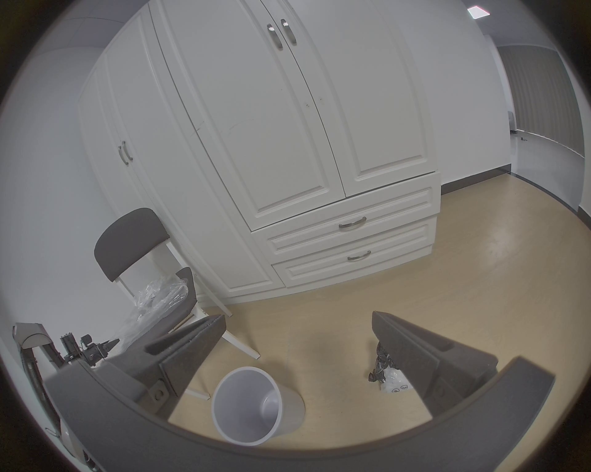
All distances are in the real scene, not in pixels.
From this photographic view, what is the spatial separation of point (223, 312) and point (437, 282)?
3.981ft

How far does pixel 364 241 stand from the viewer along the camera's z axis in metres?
0.649

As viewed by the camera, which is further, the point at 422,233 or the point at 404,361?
the point at 422,233

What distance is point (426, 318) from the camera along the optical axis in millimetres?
470

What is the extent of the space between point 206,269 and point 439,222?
4.775 feet

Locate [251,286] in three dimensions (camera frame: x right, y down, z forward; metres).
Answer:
(-0.244, 0.276, 0.847)

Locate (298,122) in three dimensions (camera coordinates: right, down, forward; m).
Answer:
(0.009, -0.355, 0.433)

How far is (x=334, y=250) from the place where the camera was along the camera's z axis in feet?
2.235

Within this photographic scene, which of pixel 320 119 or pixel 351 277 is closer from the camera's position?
pixel 320 119

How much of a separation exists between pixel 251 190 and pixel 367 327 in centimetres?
70.4

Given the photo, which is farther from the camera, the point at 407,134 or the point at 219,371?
the point at 219,371

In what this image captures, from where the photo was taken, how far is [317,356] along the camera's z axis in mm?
543

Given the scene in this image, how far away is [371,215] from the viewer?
1.864ft

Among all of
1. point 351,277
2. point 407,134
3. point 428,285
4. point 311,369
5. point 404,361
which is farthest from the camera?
point 351,277

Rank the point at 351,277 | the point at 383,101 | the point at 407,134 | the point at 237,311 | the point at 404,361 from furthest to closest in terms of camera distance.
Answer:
the point at 237,311, the point at 351,277, the point at 407,134, the point at 383,101, the point at 404,361

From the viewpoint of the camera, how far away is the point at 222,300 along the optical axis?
3.154 ft

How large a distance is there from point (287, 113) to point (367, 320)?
0.819 metres

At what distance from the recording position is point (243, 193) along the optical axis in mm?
566

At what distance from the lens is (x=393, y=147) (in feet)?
1.472

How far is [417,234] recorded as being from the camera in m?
0.619

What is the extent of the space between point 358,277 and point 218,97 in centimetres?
97.0

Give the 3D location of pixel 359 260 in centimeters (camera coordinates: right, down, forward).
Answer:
(29.7, 10.8, 71.1)

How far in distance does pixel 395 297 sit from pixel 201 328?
768mm
